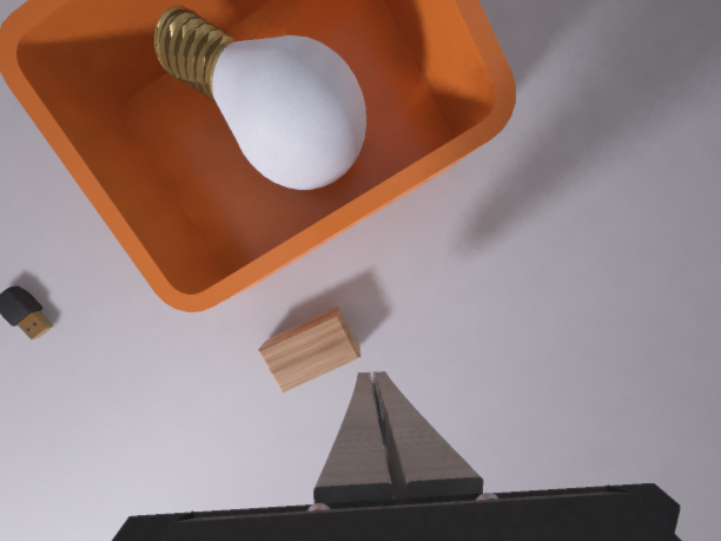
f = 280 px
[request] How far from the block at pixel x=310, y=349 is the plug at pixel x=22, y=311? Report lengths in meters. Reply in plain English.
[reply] The distance of the plug at pixel x=22, y=311 from the block at pixel x=310, y=349 is about 0.164 metres.
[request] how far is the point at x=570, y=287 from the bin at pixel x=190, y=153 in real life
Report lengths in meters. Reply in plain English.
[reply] The Euclidean distance from the bin at pixel x=190, y=153 to the point at x=570, y=287 measures 0.226 metres.
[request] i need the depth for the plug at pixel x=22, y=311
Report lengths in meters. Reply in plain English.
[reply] From the viewpoint of this photo, the plug at pixel x=22, y=311 is 0.154 metres away.
